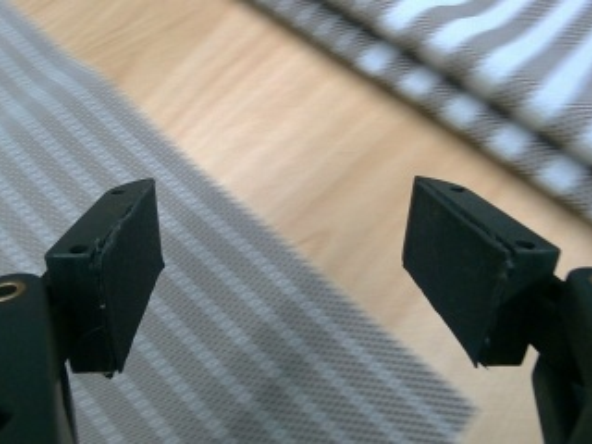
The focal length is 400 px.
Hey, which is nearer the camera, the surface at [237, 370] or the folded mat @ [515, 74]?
the surface at [237, 370]
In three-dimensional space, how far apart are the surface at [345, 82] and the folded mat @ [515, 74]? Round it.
roughly 7 centimetres
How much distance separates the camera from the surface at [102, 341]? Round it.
roughly 7 centimetres
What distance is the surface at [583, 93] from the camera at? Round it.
roughly 17 centimetres
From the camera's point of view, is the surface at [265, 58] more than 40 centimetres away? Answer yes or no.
no
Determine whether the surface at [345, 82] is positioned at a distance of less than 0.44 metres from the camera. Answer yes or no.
yes
